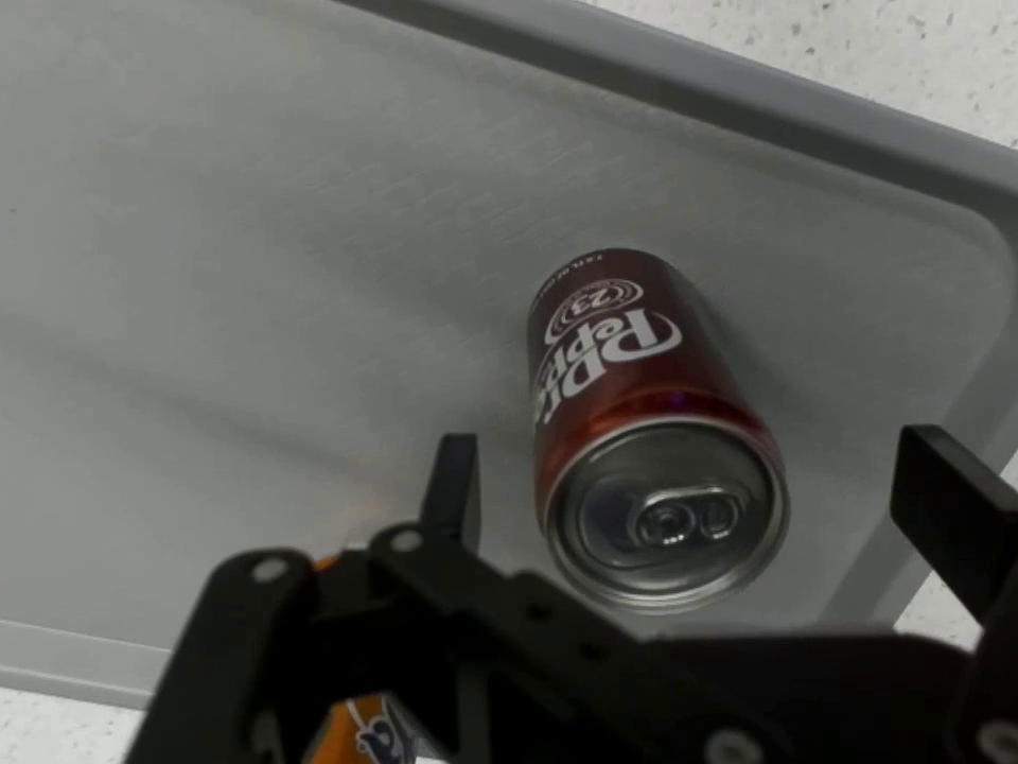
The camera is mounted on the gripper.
Q: How wide is the can @ column 659, row 468 from the gripper's point of view?
A: 1.9 in
Q: closer to camera: the can @ column 659, row 468 or the grey rectangular tray?
A: The can
